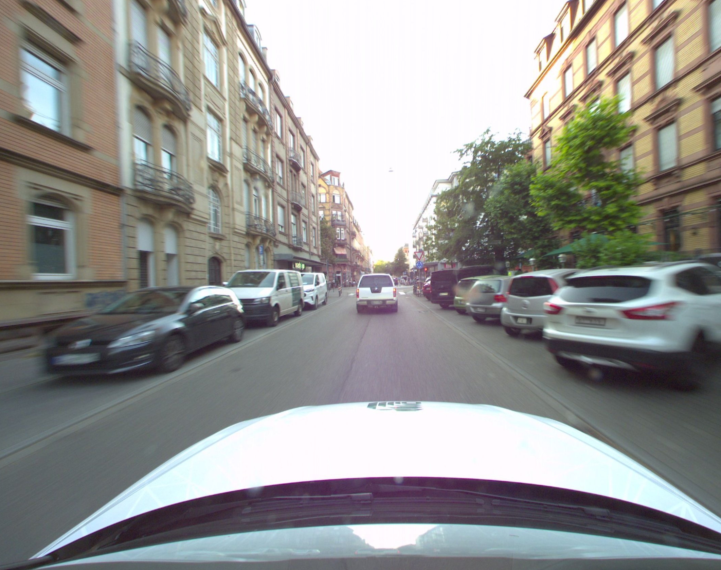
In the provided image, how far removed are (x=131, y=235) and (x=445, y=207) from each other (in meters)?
22.4

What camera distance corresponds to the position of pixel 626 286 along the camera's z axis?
4.03m

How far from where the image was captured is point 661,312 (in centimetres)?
362

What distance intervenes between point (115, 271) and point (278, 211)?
630 inches

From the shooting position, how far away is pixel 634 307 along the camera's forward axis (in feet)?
12.5

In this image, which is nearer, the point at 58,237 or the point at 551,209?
the point at 58,237

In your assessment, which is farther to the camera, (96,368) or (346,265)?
(346,265)

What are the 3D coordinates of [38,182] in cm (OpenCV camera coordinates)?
(-705, -225, 792)

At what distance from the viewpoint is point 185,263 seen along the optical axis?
1321 centimetres

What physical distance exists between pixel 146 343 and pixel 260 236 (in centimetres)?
1481

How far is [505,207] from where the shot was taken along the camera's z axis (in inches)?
744

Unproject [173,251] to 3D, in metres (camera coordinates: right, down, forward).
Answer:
(-6.84, -1.25, 12.90)

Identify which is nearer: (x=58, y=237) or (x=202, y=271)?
(x=58, y=237)

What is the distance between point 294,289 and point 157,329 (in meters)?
7.89

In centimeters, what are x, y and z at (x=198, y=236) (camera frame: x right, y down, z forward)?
(-651, -198, 1411)

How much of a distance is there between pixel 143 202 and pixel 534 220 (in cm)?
1871

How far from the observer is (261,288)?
11.1 metres

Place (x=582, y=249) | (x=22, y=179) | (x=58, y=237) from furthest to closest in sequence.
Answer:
(x=582, y=249)
(x=58, y=237)
(x=22, y=179)

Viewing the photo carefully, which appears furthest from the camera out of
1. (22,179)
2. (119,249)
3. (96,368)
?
(119,249)

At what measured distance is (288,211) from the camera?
26.6 metres

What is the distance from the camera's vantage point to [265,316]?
1076cm

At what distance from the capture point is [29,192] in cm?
774

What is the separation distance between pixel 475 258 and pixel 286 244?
14.6 meters
